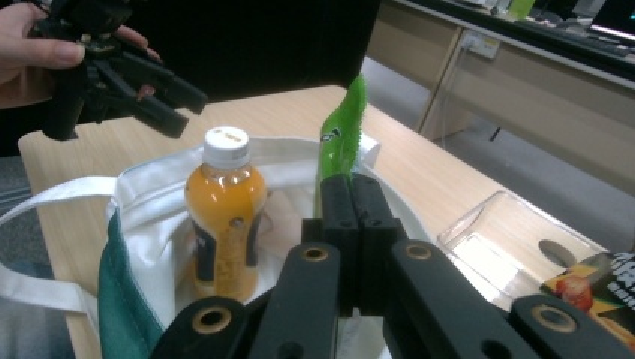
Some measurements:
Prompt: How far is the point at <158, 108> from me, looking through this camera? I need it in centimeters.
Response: about 27.4 cm

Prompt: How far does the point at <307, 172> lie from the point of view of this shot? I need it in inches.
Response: about 11.8 in

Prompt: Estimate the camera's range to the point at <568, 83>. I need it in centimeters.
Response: about 130.5 cm

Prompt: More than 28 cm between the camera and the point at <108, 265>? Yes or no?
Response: no

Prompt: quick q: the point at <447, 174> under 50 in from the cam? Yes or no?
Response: yes

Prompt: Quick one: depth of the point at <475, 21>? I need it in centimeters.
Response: about 113.0 cm

